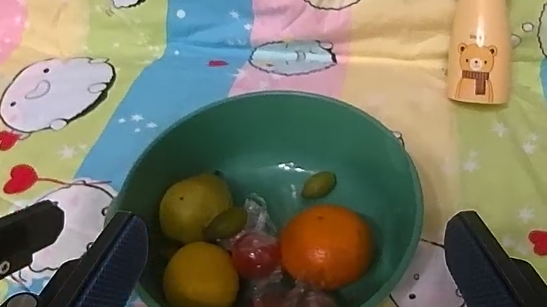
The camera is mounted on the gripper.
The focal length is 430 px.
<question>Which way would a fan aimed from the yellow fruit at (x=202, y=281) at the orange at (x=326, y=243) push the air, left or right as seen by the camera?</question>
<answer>right</answer>
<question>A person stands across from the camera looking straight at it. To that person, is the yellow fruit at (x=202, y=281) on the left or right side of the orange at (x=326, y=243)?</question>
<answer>right</answer>
